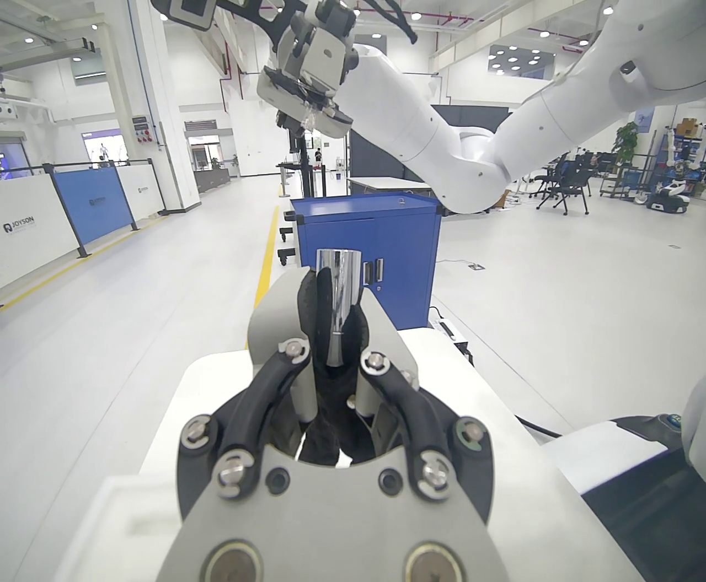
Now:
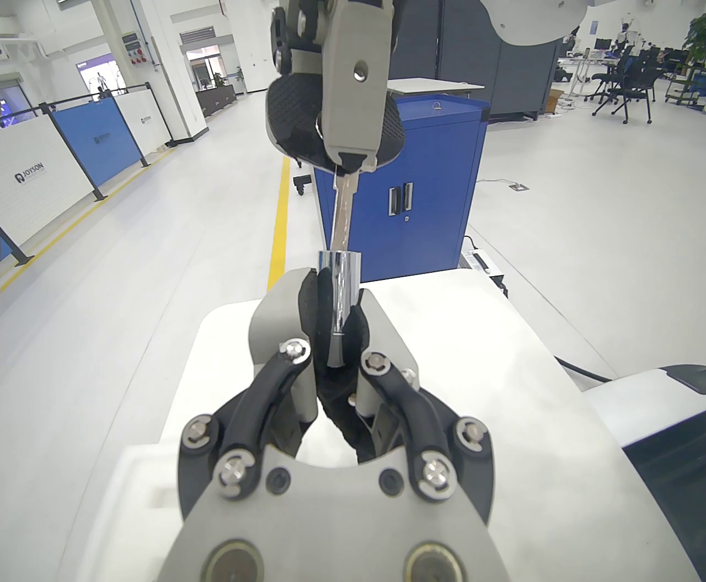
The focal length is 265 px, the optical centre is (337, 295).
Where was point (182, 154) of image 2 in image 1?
[173, 222]
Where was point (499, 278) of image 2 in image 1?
[464, 344]
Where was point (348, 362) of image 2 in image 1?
moved
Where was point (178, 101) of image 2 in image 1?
[177, 177]
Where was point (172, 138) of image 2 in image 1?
[165, 207]
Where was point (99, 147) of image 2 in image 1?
[93, 209]
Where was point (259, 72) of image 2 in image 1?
[253, 161]
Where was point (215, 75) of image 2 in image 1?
[212, 159]
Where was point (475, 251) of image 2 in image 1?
[441, 320]
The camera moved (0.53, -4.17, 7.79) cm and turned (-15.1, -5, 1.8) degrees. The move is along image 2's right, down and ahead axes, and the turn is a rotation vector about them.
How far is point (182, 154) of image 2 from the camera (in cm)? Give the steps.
Same point in image 1: (173, 222)
Lens distortion: small
With the camera's turn undone = (173, 222) rotated by (15.1, 5, -1.8) degrees = (184, 151)
Shift in y = 151 - 154 = -3 px, too small to triangulate
Depth ≈ 440.1 cm
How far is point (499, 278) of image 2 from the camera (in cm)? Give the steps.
Same point in image 1: (464, 344)
Lens distortion: small
With the camera's turn undone = (464, 344) rotated by (15.1, 5, -1.8) degrees = (493, 270)
Shift in y = 270 - 278 = -8 px, too small to triangulate
Depth ≈ 131.2 cm
